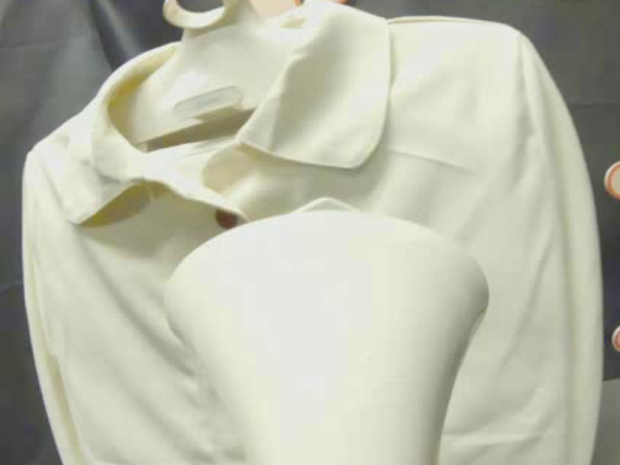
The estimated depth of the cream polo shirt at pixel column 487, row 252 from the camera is 237 millimeters.
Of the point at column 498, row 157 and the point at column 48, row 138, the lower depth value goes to the point at column 498, row 157.
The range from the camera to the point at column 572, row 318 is 237 millimeters.
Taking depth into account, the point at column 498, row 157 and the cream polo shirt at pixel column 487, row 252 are 60 millimeters apart.
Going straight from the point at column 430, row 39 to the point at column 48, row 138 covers 301 millimeters.
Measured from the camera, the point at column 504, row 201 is 237 millimeters away.
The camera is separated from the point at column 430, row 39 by 271 millimeters.
